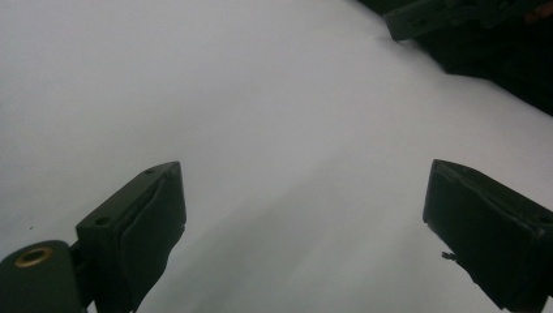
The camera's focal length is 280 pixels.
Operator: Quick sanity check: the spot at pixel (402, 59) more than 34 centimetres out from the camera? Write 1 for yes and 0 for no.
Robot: 0
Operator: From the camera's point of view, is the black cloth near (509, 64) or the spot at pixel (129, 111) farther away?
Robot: black cloth near (509, 64)
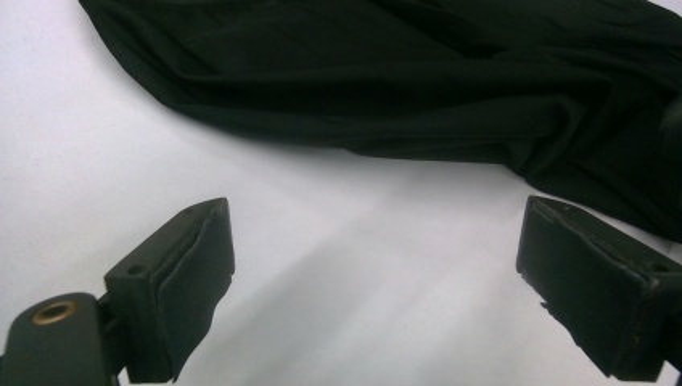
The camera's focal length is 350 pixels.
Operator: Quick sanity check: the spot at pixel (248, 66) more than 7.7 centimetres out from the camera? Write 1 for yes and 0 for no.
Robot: 1
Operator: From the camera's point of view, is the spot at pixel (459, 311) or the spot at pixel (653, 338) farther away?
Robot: spot at pixel (459, 311)
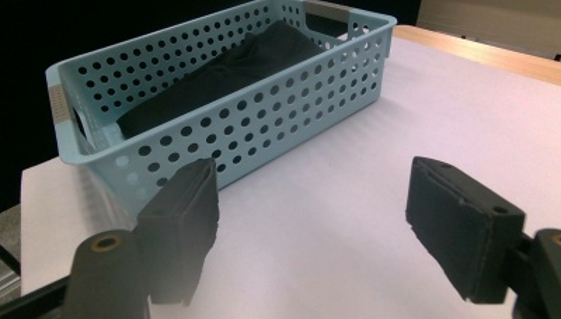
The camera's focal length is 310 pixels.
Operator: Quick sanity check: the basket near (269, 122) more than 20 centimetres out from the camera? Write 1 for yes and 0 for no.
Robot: 1
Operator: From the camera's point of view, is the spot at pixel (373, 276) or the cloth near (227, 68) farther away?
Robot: cloth near (227, 68)
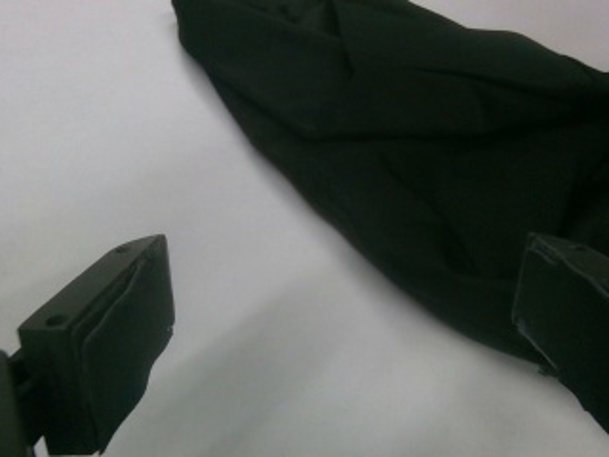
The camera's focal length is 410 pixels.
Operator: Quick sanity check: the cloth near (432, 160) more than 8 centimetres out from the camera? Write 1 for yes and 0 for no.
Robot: 1
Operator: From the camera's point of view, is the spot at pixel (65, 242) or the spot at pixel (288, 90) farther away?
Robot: spot at pixel (288, 90)
